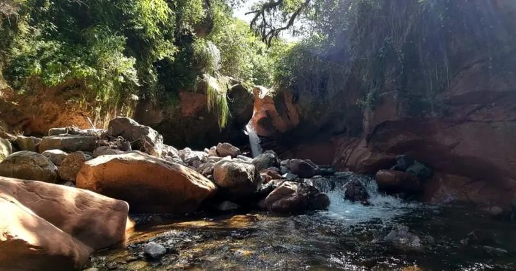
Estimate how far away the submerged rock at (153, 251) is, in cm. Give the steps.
Edge pixels: (143, 250), (166, 250)
Real size ≈ 26.1 cm
Apparent size = 166 - 143 = 23 px
Focal length ≈ 320 px
Distance = focal length × real size / apparent size = 320 × 26.1 / 23 = 363.1 cm
